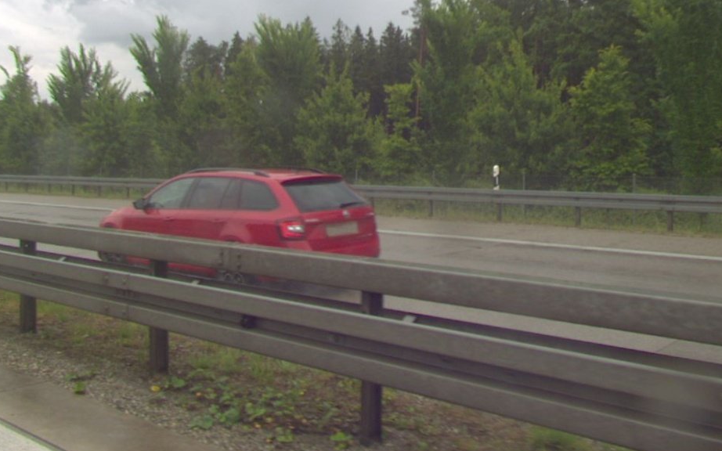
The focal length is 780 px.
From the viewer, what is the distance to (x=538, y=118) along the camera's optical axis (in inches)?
838

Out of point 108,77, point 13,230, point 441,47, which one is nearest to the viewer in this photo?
point 13,230

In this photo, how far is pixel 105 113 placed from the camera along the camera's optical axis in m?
35.0

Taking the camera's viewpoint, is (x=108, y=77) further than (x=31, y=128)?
No

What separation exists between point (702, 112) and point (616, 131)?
7.04 feet

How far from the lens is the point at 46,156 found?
39825 millimetres

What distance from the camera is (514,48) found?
2109 centimetres

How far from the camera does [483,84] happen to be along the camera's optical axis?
77.5 ft

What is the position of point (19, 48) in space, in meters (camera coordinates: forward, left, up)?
(42.98, 18.94, 9.57)

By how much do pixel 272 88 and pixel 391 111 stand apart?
18.6 feet

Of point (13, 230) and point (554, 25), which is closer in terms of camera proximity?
point (13, 230)

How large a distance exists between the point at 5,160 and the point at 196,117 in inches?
669

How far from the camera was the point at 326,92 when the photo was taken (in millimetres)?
28613

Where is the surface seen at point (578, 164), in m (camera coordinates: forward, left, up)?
(20.33, -5.70, 1.55)

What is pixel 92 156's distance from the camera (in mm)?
35670

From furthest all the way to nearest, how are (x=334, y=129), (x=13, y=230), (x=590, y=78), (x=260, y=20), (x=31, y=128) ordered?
1. (x=31, y=128)
2. (x=260, y=20)
3. (x=334, y=129)
4. (x=590, y=78)
5. (x=13, y=230)

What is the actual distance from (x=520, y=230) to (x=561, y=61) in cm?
4551

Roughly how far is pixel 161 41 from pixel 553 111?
1744cm

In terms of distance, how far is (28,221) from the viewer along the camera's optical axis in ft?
63.3

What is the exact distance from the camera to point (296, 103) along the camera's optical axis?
27.6 m

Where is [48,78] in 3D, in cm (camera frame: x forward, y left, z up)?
(3637, 1461, 667)

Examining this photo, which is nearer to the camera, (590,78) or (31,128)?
(590,78)

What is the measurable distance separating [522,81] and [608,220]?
20.2m
